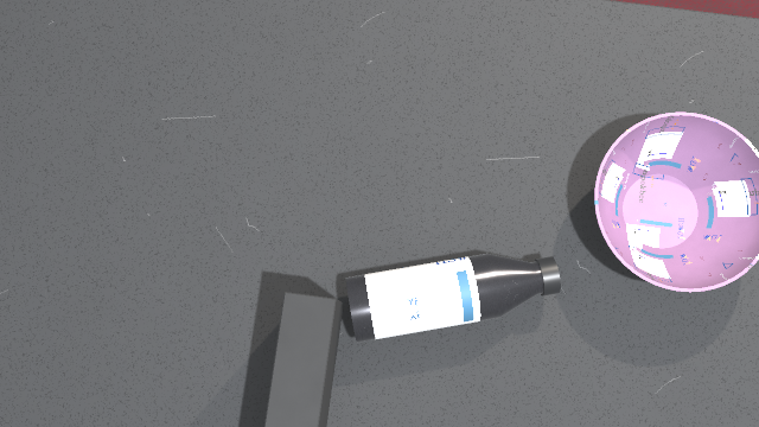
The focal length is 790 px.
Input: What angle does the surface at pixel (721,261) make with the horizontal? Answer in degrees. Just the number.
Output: 57
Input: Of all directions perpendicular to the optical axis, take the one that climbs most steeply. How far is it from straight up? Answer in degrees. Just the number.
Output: 82
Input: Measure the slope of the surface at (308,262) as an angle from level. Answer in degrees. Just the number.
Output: 0
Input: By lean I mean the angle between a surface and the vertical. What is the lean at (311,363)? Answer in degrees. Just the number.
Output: 90
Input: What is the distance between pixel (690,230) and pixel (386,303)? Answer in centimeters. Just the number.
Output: 26.8
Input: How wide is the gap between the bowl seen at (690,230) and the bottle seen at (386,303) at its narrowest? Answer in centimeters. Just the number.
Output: 4.1
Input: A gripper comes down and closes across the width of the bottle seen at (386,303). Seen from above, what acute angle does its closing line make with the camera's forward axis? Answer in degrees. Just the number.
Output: 10
